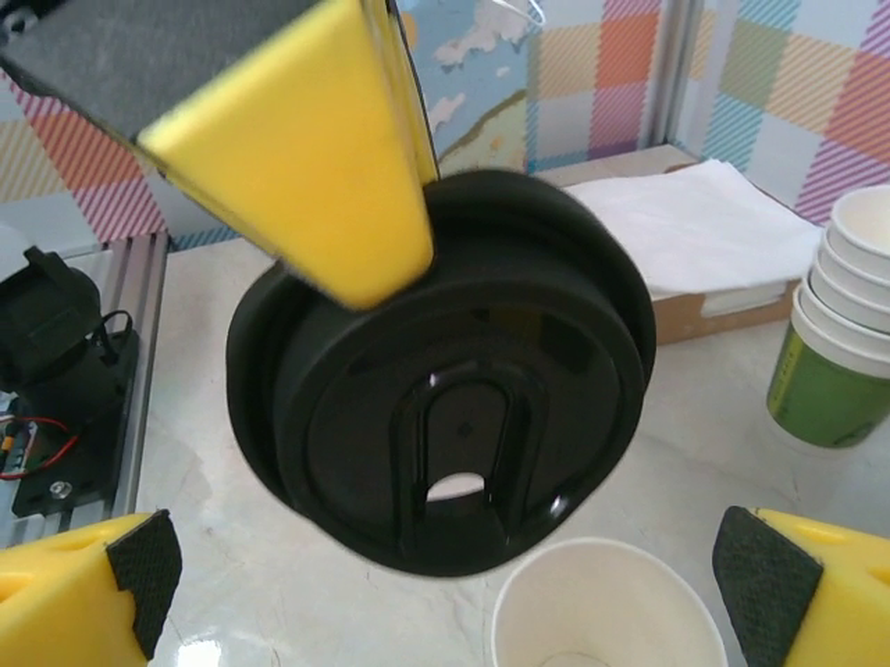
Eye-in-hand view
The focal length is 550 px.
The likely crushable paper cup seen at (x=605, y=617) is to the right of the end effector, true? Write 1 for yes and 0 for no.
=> 1
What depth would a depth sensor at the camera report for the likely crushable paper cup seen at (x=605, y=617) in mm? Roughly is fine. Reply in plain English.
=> The distance between the lens and the likely crushable paper cup seen at (x=605, y=617) is 276 mm.
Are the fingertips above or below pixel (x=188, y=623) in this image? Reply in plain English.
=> The fingertips appear above pixel (x=188, y=623) in the image.
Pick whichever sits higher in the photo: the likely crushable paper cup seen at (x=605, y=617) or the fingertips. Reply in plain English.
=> In the photo, the fingertips appear higher than the likely crushable paper cup seen at (x=605, y=617).
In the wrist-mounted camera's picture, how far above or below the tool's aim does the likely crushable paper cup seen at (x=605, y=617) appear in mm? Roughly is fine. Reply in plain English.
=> On the wrist cam picture, the likely crushable paper cup seen at (x=605, y=617) is away from where the fingers aim, vertically, by 178 mm down.
